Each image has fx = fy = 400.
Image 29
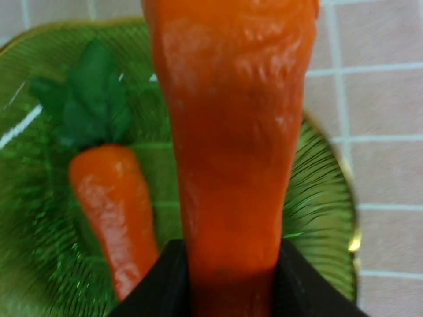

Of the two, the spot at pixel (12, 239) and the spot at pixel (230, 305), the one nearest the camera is the spot at pixel (230, 305).
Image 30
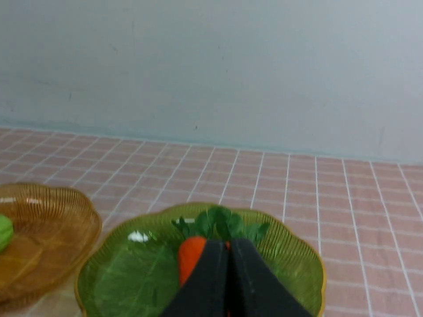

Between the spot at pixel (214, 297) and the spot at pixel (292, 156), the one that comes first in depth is the spot at pixel (214, 297).
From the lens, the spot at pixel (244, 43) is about 662 mm away.
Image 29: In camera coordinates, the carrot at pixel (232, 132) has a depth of 79 mm.
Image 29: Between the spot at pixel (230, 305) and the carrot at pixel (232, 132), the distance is 43 mm.
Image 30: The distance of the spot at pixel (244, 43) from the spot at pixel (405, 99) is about 276 mm.
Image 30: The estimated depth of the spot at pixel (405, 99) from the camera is 650 mm.
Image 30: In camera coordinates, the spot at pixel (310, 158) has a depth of 692 mm.
